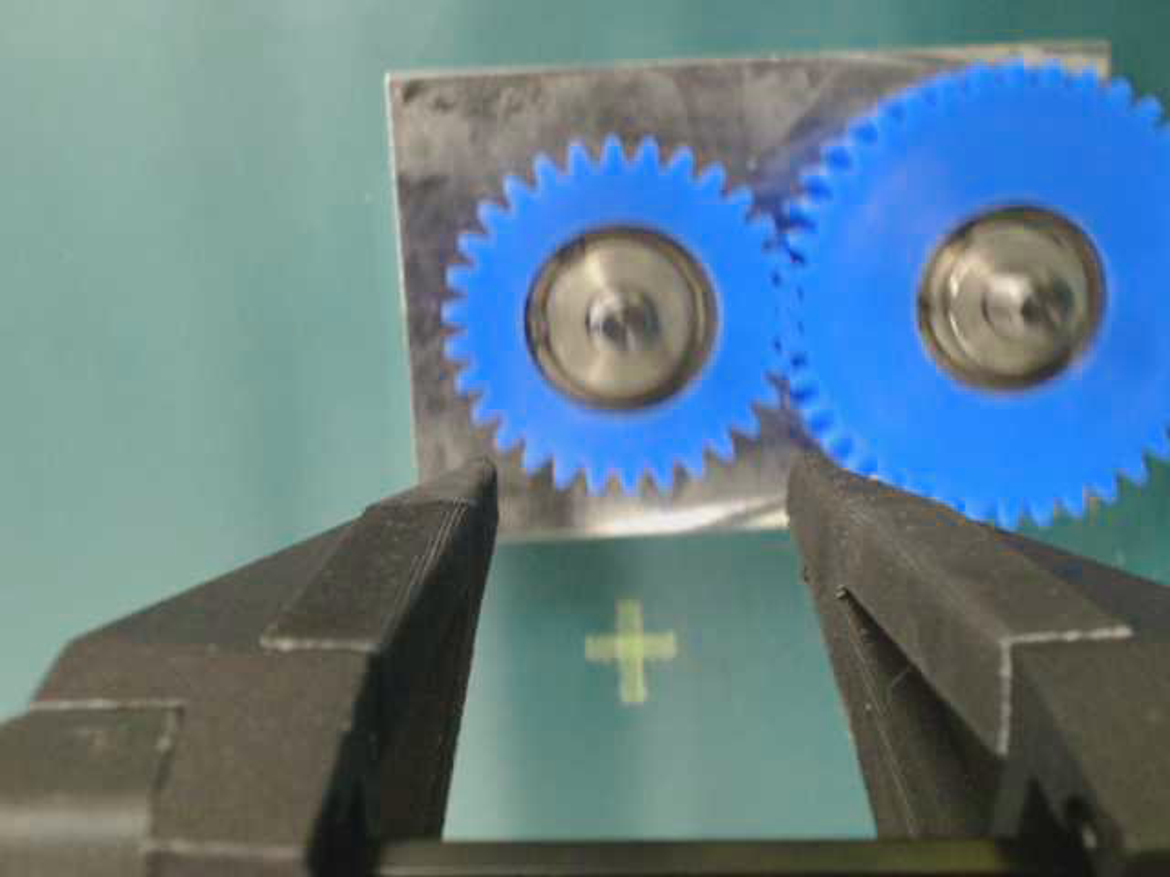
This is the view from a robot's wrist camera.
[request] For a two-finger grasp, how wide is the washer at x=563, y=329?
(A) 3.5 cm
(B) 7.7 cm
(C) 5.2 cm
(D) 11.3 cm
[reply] A
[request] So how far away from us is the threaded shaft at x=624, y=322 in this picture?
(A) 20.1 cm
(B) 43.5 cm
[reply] A
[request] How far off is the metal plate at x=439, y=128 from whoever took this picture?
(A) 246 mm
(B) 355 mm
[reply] A
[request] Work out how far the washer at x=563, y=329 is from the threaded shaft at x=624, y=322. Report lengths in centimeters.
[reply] 1.7 cm
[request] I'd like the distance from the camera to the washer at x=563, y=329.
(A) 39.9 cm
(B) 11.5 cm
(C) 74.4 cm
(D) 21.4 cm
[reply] D
